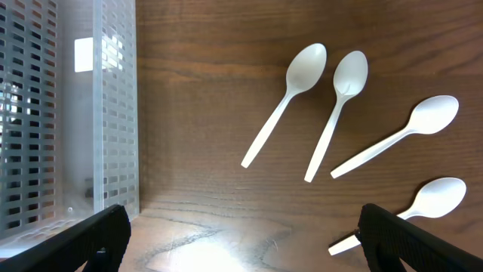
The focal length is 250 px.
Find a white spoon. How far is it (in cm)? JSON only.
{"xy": [307, 65], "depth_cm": 28.5}
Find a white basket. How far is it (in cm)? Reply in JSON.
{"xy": [69, 170], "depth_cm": 30.4}
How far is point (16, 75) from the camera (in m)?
0.26
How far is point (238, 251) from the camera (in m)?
0.28
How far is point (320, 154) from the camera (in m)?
0.29
